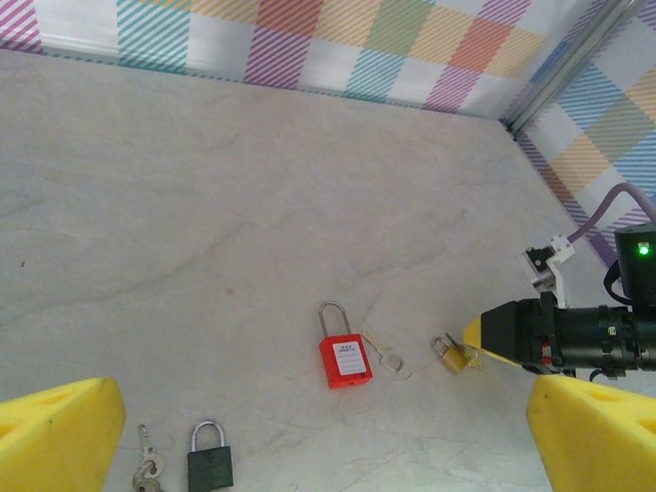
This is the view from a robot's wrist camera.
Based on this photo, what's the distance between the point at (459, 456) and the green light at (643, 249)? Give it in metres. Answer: 0.243 m
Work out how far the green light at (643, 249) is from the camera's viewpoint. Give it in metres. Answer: 0.318 m
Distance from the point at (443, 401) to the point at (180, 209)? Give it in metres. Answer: 0.342 m
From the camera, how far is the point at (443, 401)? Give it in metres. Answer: 0.410 m
